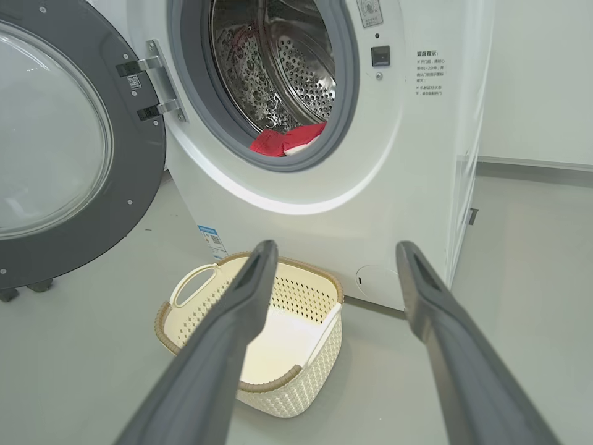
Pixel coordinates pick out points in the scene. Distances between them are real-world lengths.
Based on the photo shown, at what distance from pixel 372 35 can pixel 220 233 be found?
491 millimetres

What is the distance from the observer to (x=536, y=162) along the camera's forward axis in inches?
29.64

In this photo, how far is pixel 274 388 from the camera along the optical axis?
0.359 meters

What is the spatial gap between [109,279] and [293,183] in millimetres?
623

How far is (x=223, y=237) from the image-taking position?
68.3 centimetres

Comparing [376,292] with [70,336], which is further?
[70,336]

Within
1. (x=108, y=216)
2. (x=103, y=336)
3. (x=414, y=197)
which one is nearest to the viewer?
(x=414, y=197)

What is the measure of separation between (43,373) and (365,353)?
0.614 meters

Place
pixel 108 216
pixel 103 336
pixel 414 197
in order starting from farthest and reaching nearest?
pixel 103 336
pixel 108 216
pixel 414 197

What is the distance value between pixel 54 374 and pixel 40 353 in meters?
0.090

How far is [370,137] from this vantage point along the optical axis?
1.248 ft

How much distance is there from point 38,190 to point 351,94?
43.6cm

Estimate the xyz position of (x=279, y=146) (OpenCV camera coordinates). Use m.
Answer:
(-0.028, -0.127, 0.517)

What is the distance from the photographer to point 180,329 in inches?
19.94

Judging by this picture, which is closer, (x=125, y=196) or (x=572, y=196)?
(x=125, y=196)

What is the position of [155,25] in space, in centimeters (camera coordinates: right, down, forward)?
(-21.4, -29.9, 47.4)

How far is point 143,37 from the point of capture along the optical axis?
0.485 meters

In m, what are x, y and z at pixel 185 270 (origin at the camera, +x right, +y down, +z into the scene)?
(-0.279, 0.120, 0.800)

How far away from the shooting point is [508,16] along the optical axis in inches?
24.50

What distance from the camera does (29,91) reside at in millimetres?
398

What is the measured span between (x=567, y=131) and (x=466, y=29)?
64.9 cm

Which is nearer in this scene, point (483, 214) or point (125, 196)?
point (125, 196)

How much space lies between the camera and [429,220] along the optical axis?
39.3 centimetres
